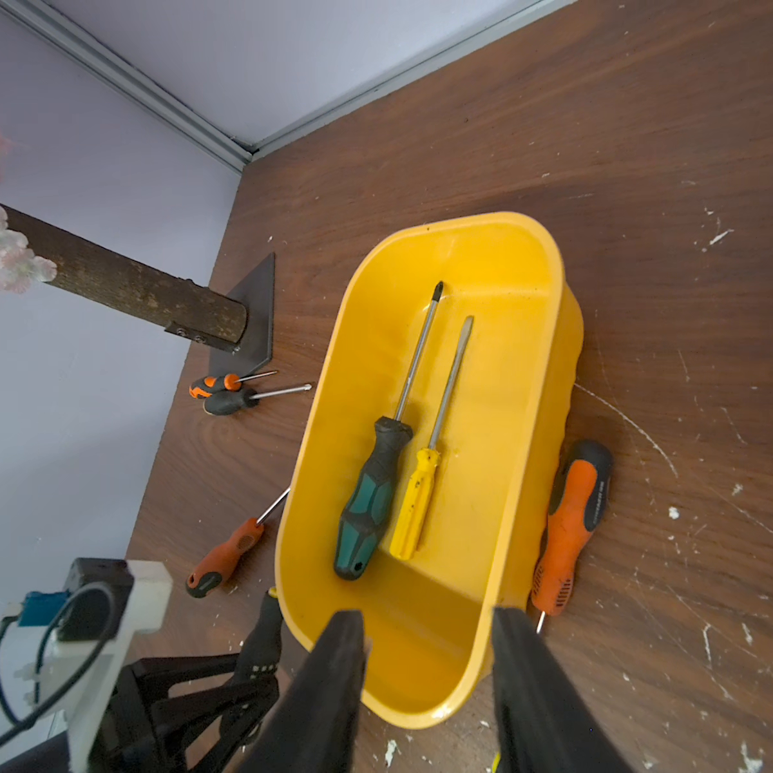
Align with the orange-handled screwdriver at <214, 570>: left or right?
left
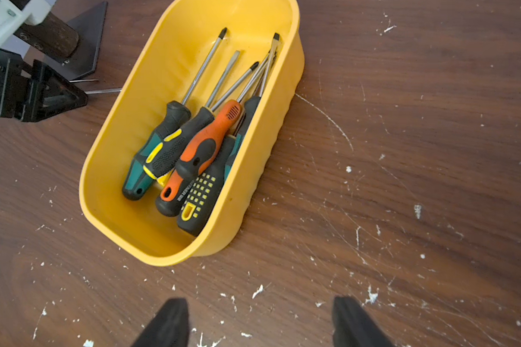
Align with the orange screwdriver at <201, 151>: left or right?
left
